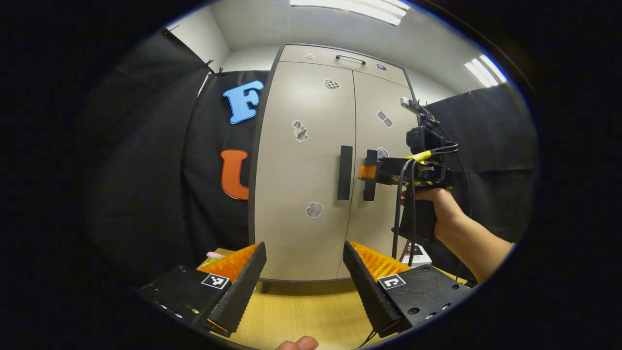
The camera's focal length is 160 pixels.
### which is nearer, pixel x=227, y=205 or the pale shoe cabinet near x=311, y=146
It's the pale shoe cabinet near x=311, y=146.

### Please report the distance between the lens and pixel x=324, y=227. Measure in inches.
Approximately 14.7 inches.

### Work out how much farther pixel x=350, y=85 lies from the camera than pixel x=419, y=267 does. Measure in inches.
The gap is 12.1 inches.

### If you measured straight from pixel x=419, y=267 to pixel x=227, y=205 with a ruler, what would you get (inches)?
I'd say 33.0 inches.

